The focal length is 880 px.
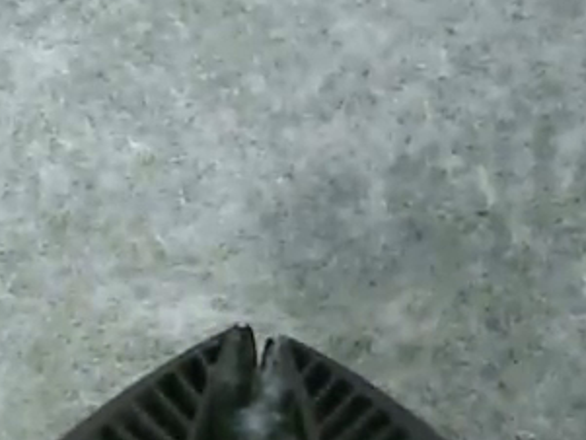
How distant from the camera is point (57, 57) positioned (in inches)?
6.61

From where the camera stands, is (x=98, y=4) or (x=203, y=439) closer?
(x=203, y=439)

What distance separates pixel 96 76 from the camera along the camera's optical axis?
16.7cm

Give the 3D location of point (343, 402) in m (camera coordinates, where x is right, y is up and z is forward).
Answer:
(0.007, -0.024, 0.116)

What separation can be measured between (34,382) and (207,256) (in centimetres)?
3.8

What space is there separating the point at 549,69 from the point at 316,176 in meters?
0.05

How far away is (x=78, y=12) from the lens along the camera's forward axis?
6.66 inches

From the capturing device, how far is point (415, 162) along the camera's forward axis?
15.9 cm

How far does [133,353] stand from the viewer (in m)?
0.16

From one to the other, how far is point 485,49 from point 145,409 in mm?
91

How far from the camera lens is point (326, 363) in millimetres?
126

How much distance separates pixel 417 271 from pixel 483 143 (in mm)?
27

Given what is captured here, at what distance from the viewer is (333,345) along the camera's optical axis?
156 mm

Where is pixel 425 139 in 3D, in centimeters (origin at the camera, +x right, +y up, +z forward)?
(2.4, 1.5, 16.0)

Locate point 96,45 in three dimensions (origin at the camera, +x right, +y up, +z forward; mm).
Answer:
(-37, 33, 168)

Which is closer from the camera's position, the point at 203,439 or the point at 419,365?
the point at 203,439

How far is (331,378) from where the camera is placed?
4.82 inches

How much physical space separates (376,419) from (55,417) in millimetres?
70

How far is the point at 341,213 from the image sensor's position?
0.521 feet

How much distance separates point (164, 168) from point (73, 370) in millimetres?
40

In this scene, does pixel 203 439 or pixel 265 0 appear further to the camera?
pixel 265 0
